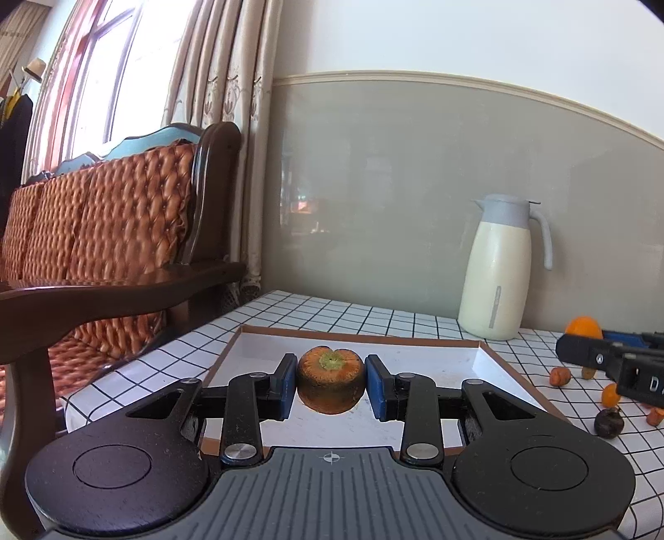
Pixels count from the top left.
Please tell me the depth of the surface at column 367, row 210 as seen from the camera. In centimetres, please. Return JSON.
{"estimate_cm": 69.3}

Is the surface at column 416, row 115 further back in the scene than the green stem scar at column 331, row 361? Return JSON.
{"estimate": true}

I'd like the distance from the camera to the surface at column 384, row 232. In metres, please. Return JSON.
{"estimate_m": 0.690}

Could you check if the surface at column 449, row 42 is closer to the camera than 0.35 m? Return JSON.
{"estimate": false}

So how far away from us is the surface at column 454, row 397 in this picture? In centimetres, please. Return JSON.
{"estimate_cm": 9.0}

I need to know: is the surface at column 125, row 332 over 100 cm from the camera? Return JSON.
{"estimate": false}

